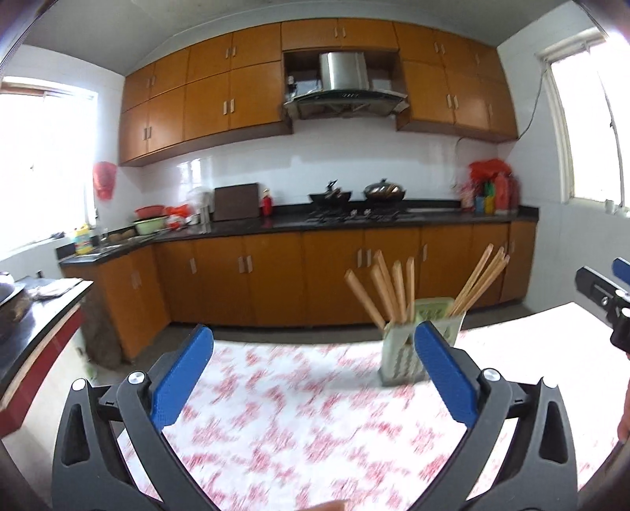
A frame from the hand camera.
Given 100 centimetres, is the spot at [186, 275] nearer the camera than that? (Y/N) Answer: N
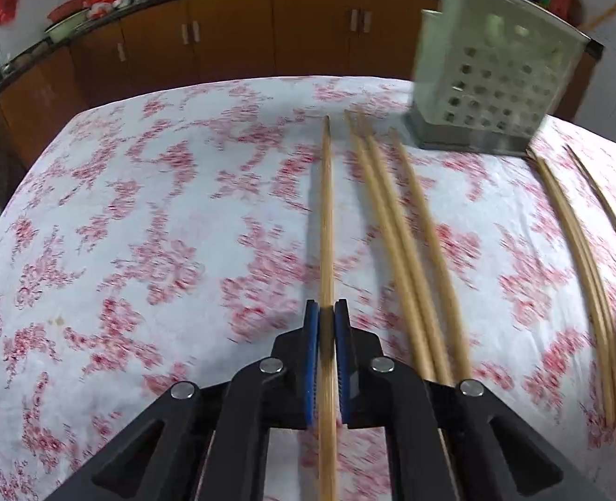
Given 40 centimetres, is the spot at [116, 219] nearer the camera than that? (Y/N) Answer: Y
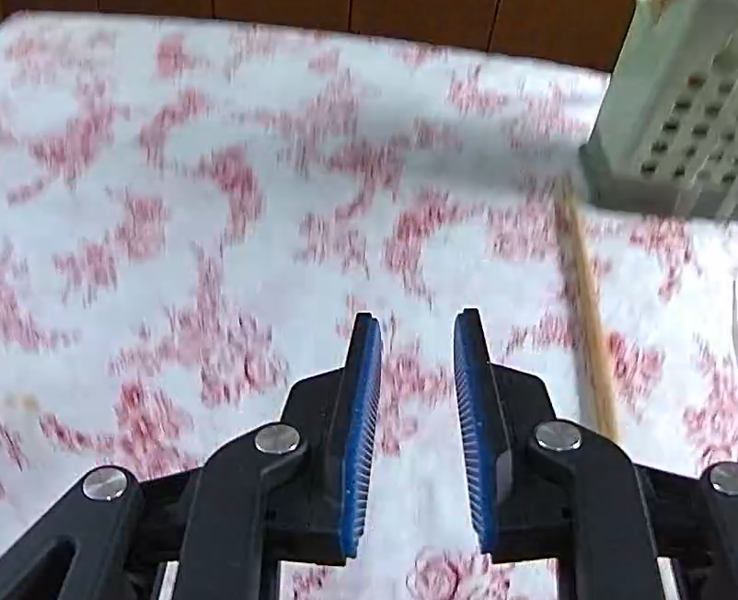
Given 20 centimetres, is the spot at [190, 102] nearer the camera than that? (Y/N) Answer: N
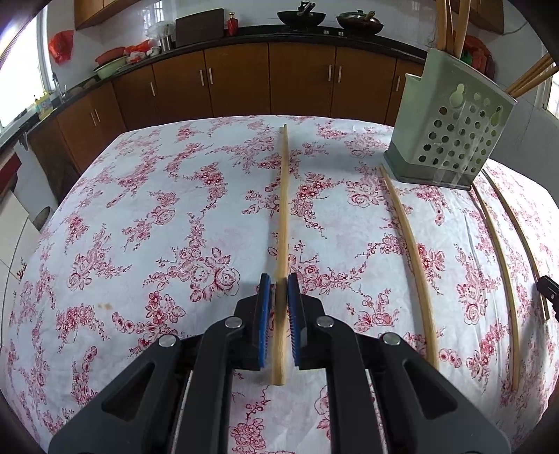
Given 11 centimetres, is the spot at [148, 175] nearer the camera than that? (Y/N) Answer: N
